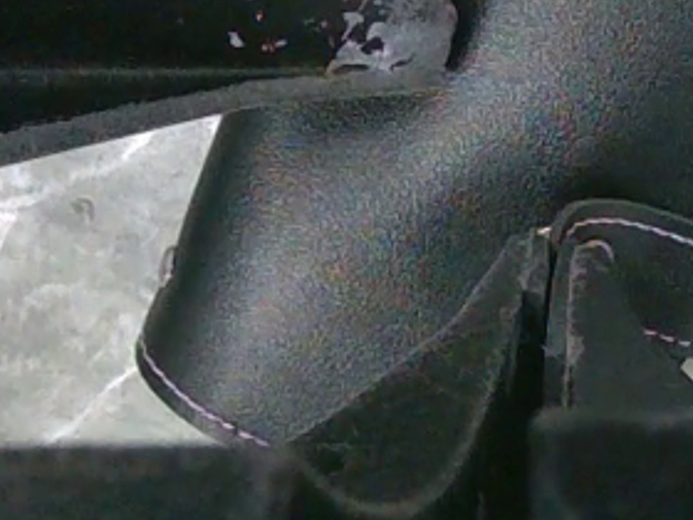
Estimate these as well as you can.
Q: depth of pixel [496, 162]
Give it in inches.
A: 6.1 in
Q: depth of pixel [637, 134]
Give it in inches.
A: 5.8 in
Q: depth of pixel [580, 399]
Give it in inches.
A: 3.5 in
